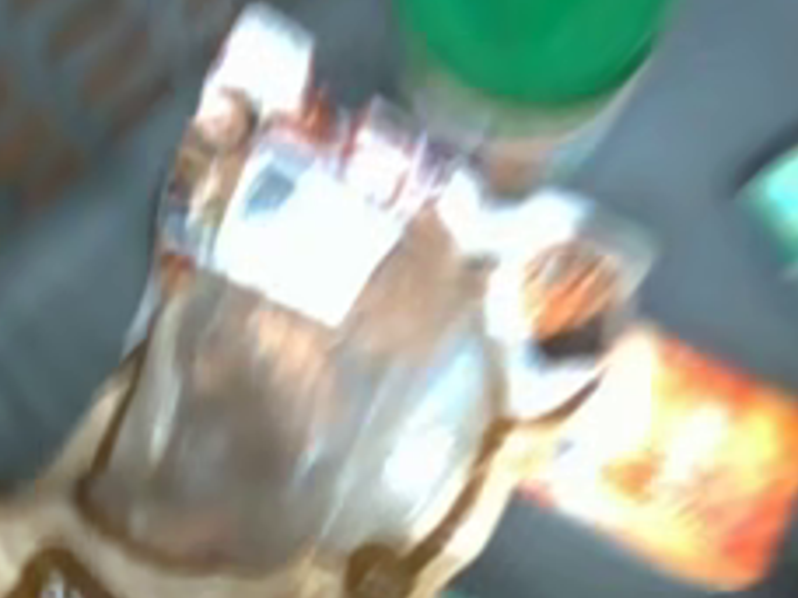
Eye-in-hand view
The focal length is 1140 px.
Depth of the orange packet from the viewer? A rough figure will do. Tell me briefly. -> Somewhere near 12 inches.
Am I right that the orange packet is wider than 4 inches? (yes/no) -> No
